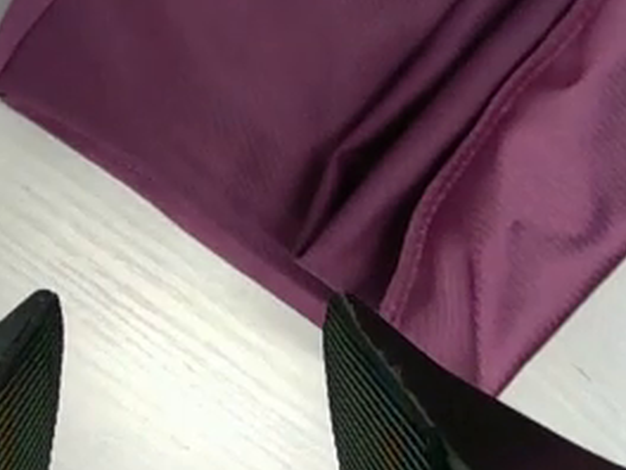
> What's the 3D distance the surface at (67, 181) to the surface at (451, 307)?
10.7 cm
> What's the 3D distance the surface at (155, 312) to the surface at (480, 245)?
8.8 cm
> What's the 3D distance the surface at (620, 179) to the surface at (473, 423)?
17.3 cm
